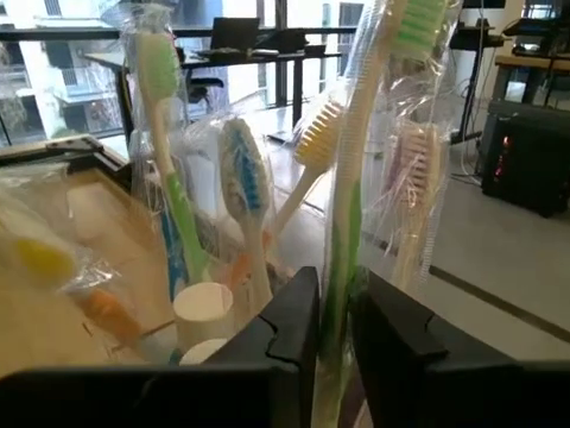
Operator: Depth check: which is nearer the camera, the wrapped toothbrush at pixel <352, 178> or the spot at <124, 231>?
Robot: wrapped toothbrush at pixel <352, 178>
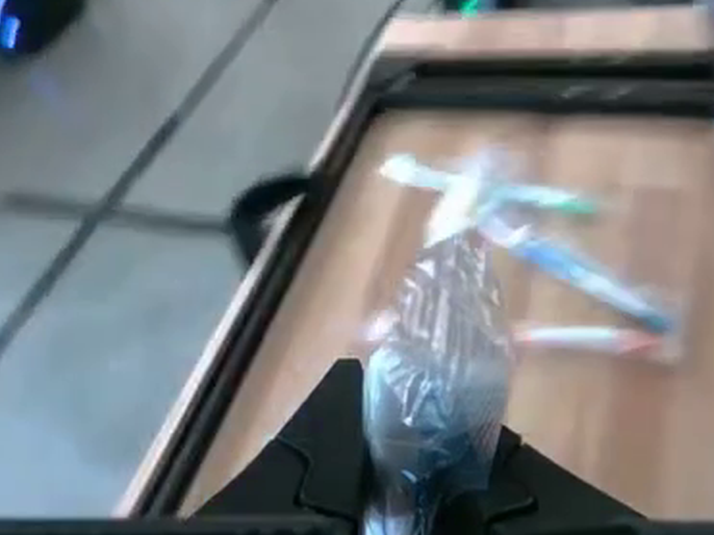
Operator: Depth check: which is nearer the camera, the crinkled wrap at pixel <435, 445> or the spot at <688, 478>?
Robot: crinkled wrap at pixel <435, 445>
